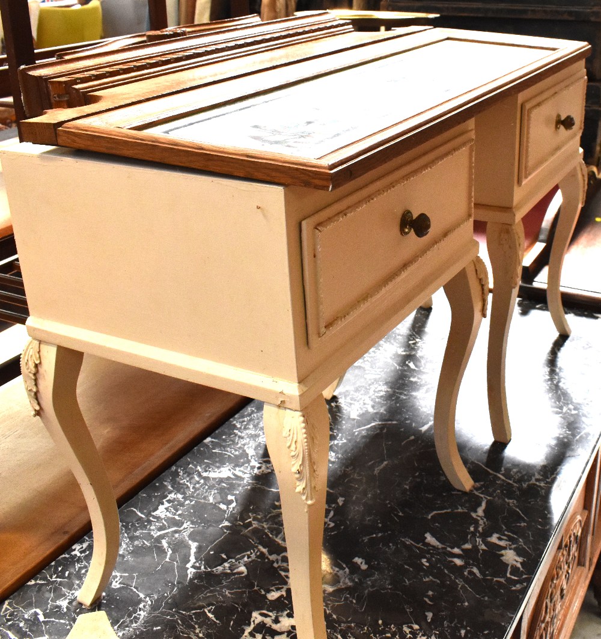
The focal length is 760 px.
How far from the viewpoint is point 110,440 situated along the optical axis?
1.53m

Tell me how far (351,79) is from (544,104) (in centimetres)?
48

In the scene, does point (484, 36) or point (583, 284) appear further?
point (583, 284)

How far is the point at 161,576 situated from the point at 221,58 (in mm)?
837

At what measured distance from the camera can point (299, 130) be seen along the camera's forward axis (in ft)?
2.79

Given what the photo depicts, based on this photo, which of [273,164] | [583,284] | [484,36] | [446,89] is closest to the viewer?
[273,164]

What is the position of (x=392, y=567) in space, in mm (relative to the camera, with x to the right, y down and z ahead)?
(152, 408, 1254)

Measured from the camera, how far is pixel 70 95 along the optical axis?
0.99m

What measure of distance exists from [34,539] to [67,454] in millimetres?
276

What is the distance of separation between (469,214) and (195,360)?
1.71 feet

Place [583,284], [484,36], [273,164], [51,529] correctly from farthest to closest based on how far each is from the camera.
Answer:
1. [583,284]
2. [484,36]
3. [51,529]
4. [273,164]

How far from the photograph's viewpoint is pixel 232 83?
1.08m

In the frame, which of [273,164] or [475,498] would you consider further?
[475,498]

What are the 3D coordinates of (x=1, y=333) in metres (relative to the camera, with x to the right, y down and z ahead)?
(-0.80, 0.04, 2.05)

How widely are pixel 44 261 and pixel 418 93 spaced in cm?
54

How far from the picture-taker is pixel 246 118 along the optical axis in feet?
2.97

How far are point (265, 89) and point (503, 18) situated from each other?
6.49 feet

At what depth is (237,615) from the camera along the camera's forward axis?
1.16 metres

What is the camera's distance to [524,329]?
1.98m

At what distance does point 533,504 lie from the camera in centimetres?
139

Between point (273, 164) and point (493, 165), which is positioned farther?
point (493, 165)

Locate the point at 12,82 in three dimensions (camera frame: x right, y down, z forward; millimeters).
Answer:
(-552, -455, 1464)

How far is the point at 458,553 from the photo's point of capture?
129 cm
